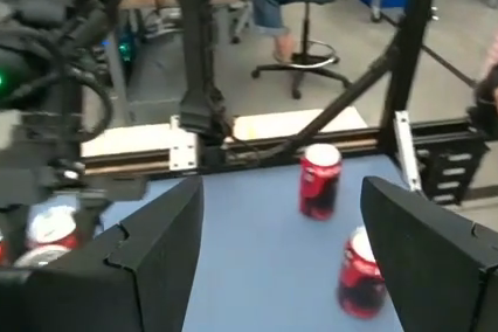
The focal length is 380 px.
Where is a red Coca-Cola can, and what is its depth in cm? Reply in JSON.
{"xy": [320, 160], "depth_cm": 60.4}
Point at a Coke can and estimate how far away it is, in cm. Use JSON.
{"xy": [362, 291], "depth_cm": 47.8}
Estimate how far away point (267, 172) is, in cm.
76.4
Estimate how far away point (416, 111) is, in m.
2.436
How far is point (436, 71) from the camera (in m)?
2.886
